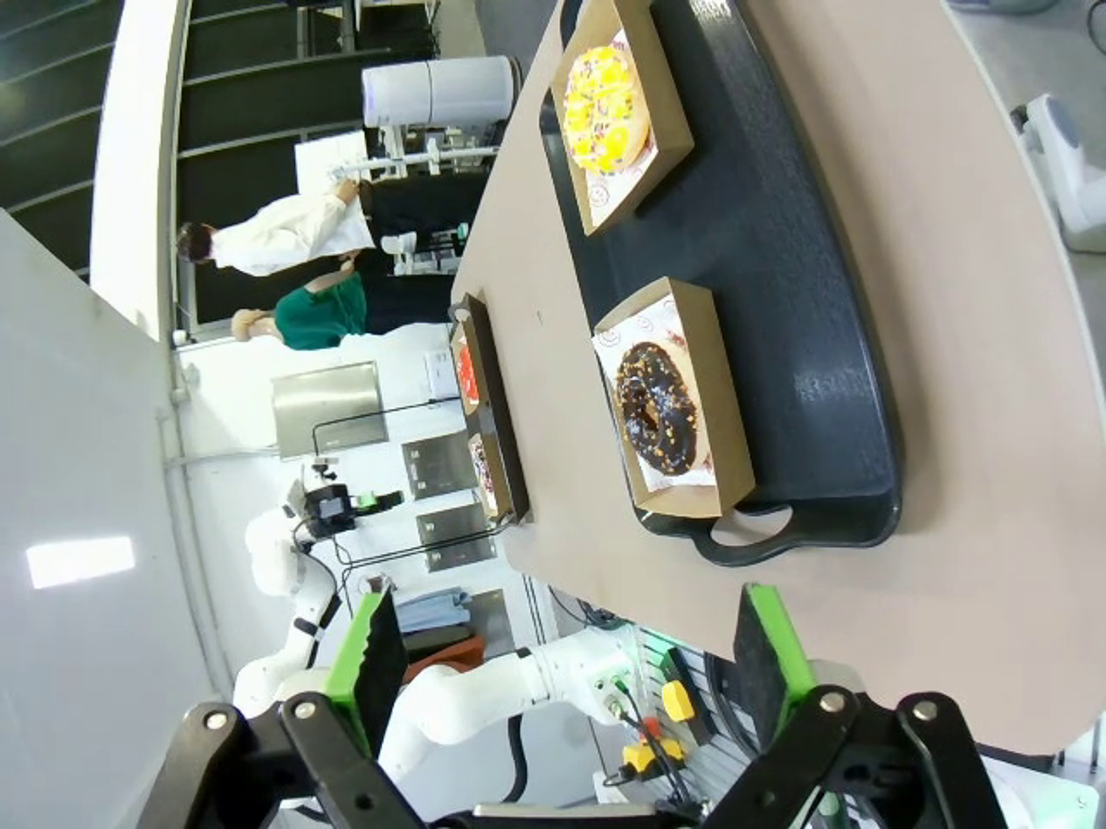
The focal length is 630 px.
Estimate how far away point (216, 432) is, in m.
3.95
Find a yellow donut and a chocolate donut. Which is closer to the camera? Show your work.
Yellow donut: pixel (605, 102), depth ≈ 37.3 cm
Chocolate donut: pixel (654, 398), depth ≈ 41.1 cm
Compare the depths: 37.3 < 41.1
Answer: yellow donut
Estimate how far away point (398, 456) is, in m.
4.38
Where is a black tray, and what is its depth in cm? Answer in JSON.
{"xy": [735, 223], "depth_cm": 33.7}
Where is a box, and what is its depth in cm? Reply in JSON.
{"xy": [678, 137], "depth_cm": 33.8}
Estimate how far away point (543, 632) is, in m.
4.59
